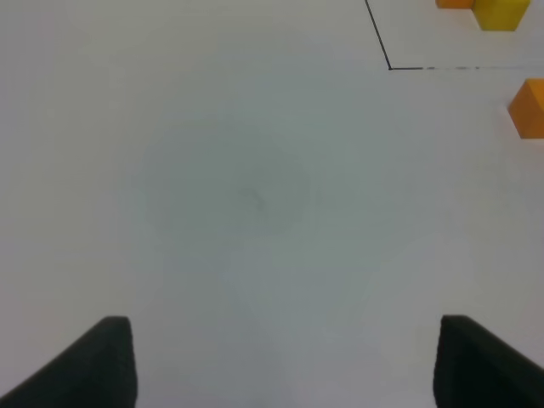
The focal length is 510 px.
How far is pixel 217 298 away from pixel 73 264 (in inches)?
4.09

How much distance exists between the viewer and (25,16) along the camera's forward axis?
0.511 meters

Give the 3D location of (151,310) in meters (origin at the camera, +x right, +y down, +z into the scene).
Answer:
(-0.084, 0.070, 0.349)

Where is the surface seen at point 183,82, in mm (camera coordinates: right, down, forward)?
(-86, -116, 478)

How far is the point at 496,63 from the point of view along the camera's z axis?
0.531 meters

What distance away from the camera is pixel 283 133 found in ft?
1.486

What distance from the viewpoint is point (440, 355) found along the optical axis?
120 millimetres

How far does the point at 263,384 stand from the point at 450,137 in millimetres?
278

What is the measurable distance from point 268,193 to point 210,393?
16.0 centimetres

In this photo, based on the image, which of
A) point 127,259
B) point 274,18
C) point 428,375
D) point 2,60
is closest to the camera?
point 428,375

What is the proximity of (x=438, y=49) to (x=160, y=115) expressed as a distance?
29.3 centimetres

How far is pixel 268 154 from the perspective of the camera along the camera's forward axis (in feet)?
1.436

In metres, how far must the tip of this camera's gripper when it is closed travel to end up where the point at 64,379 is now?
0.052

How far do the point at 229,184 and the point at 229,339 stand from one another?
129mm

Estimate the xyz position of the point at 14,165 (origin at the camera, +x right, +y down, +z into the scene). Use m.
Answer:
(-0.205, -0.033, 0.408)

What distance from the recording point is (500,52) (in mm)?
542

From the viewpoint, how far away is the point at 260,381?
1.079 feet

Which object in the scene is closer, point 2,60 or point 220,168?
point 220,168

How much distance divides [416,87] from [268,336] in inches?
11.46

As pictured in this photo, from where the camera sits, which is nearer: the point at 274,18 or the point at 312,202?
the point at 312,202

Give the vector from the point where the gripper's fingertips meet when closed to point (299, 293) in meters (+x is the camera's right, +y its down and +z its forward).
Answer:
(0.013, 0.031, 0.242)

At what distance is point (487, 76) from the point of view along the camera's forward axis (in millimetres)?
518

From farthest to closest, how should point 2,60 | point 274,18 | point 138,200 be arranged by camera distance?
1. point 274,18
2. point 2,60
3. point 138,200

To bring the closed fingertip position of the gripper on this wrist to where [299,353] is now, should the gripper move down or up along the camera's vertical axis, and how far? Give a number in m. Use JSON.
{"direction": "down", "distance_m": 0.066}

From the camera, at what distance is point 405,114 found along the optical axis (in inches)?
18.83

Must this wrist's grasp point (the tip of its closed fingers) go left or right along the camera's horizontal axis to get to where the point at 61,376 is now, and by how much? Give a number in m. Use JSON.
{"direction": "left", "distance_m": 0.041}

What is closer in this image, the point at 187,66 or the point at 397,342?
the point at 397,342
